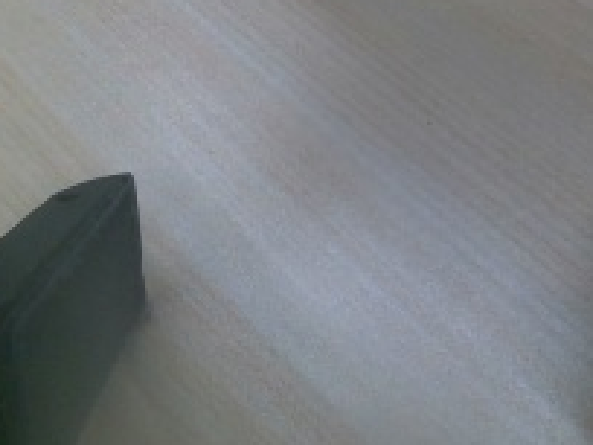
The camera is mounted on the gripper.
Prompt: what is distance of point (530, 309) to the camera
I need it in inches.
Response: The camera sees point (530, 309) at a depth of 4.0 inches.

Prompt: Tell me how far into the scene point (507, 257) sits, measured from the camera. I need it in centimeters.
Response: The z-distance from the camera to point (507, 257) is 10.5 centimeters.

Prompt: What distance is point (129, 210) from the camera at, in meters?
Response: The camera sees point (129, 210) at a depth of 0.088 meters.

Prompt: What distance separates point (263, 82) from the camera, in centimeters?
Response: Looking through the camera, point (263, 82) is about 12.3 centimeters away.

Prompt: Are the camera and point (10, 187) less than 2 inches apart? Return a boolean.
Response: False

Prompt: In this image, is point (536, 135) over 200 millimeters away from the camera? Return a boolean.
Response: False

